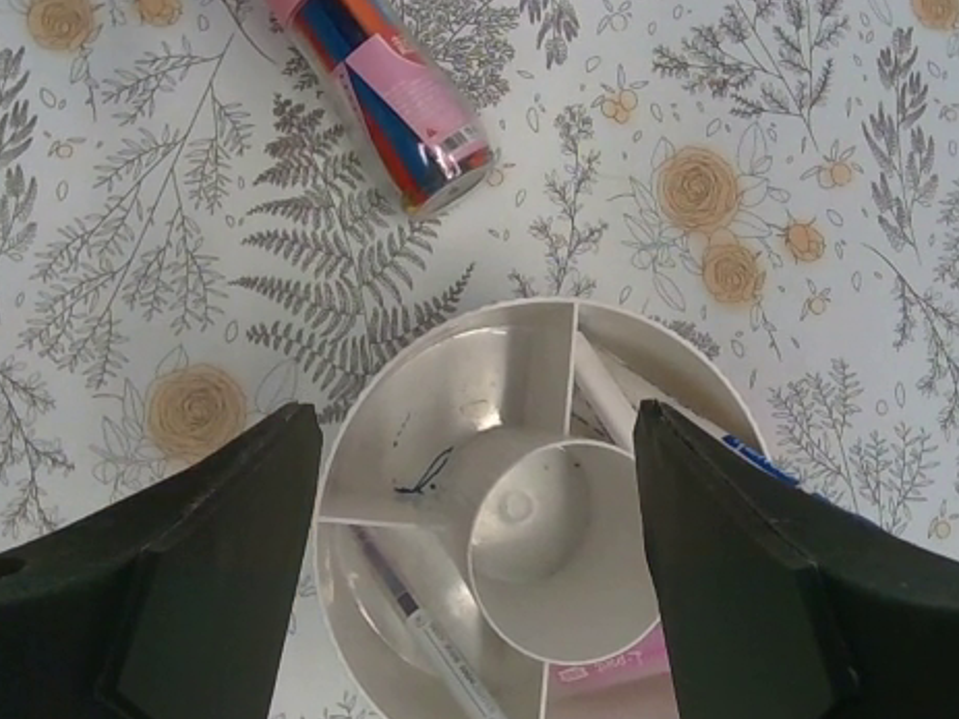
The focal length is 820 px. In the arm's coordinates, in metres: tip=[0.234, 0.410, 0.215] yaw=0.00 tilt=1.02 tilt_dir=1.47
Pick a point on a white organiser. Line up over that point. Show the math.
White organiser: at (440, 452)
Going straight down, the gripper lands at: (416, 425)
Error right in the picture ≈ 0.009 m
Error up in the picture ≈ -0.010 m
Picture right, in the arm's axes = (cos(yaw), sin(yaw)) = (cos(0.00), sin(0.00)) = (1.000, 0.000)
Picture up, in the arm's axes = (-sin(yaw), cos(yaw)) = (0.000, 1.000)
Move = error right × picture right + error up × picture up = 0.009 × (1.000, 0.000) + (-0.010) × (0.000, 1.000) = (0.009, -0.010) m
New position = tip + move = (0.234, 0.410) + (0.009, -0.010) = (0.243, 0.400) m
Distance to move = √(0.009² + (-0.010)²) = 0.013 m
Lined up already (within 0.02 m)? 0.013 < 0.02, so yes
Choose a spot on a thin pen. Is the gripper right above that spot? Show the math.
Thin pen: at (462, 684)
Going straight down, the gripper lands at: (416, 425)
Error right in the picture ≈ 0.012 m
Error up in the picture ≈ -0.080 m
Picture right, in the arm's axes = (cos(yaw), sin(yaw)) = (cos(0.00), sin(0.00)) = (1.000, 0.000)
Picture up, in the arm's axes = (-sin(yaw), cos(yaw)) = (0.000, 1.000)
Move = error right × picture right + error up × picture up = 0.012 × (1.000, 0.000) + (-0.080) × (0.000, 1.000) = (0.012, -0.080) m
New position = tip + move = (0.234, 0.410) + (0.012, -0.080) = (0.246, 0.330) m
Distance to move = √(0.012² + (-0.080)²) = 0.081 m
Lined up (within 0.02 m)? 0.081 ≥ 0.02, so no
